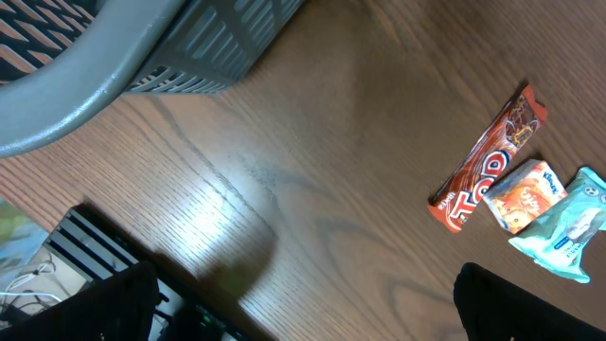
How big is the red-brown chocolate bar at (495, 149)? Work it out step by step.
True span ≈ 17.1 cm
Endpoints: (440, 221), (535, 100)
Apparent span = √((535 − 440)² + (221 − 100)²) = 154 px
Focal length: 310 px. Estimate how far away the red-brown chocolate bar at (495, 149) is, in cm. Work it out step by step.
Distance = focal length × true span / apparent span = 310 × 17.1 / 154 = 34.4 cm
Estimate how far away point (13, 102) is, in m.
0.116
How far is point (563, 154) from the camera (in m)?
0.362
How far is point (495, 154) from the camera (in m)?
0.340
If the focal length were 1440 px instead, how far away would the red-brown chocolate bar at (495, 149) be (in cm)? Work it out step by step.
Distance = focal length × true span / apparent span = 1440 × 17.1 / 154 = 159.9 cm
